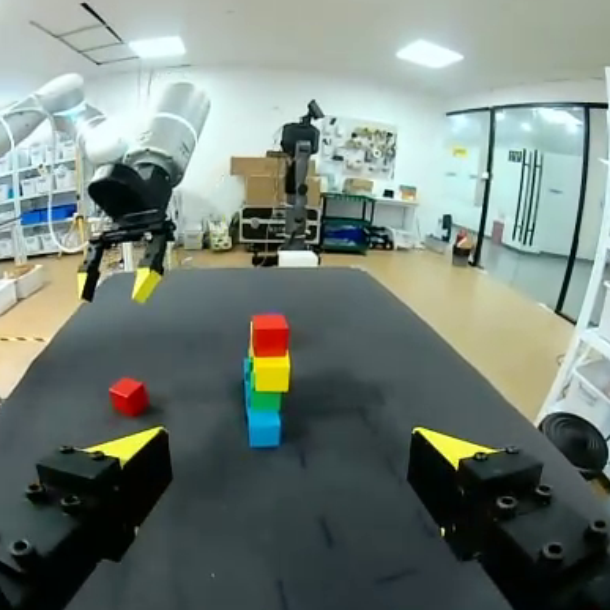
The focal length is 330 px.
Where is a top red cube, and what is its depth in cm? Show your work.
Position in the image: (268, 327)
Edges: (271, 316), (271, 355)
Apparent span = 355 - 316 = 39 px
Physical span ≈ 3.6 cm
Depth = focal length × physical span / apparent span = 330 × 3.6 / 39 = 30.5 cm
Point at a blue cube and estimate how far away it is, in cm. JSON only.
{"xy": [265, 423], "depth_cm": 30.7}
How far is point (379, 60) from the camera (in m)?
3.238
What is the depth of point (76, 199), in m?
3.474
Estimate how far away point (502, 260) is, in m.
3.726
